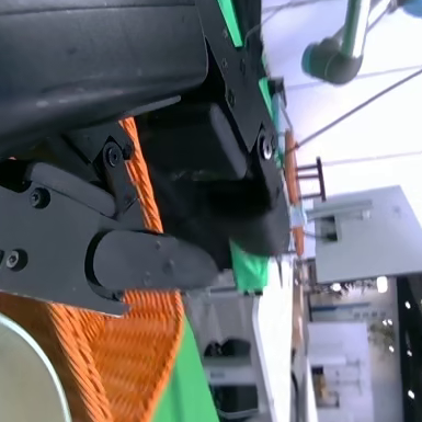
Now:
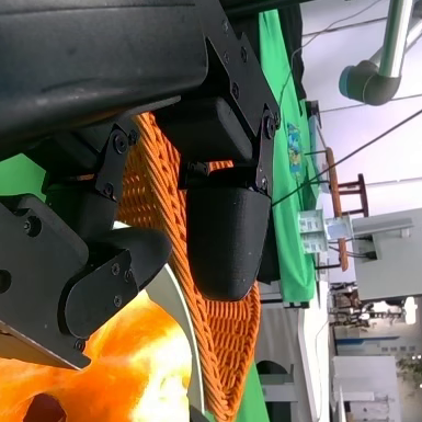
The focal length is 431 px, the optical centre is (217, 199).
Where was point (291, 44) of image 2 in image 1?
[245, 22]
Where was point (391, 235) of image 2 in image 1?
[352, 216]
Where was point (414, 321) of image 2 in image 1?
[386, 289]
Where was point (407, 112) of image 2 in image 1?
[372, 89]
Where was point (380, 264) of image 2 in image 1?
[340, 246]
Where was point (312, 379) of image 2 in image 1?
[268, 364]
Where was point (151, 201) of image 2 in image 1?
hidden
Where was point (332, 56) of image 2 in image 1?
[295, 32]
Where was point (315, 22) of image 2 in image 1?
out of view
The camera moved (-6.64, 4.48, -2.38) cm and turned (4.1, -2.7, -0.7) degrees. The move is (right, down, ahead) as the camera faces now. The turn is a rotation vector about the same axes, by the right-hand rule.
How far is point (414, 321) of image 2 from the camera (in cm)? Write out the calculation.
In image 1: (386, 289)
Lens distortion: small
With the camera's turn undone = (386, 289) rotated by (-4.1, 2.7, 0.7) degrees = (412, 326)
Shift in y = 326 - 321 = 5 px, too small to triangulate
Estimated depth: about 474.1 cm
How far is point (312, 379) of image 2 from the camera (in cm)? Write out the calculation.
In image 1: (268, 364)
Lens distortion: small
With the camera's turn undone = (268, 364) rotated by (-4.1, 2.7, 0.7) degrees = (288, 402)
Shift in x = 288 - 312 = -24 px
Pixels from centre = 288 - 217 = 71 px
Depth = (focal length * move right - pixels from centre * move ahead) / shift = (431 * (-6.64) - 71 * (-2.38)) / (-24) = (-2861.84 - (-168.98)) / (-24) = -2692.86 / (-24) = 112.2 cm
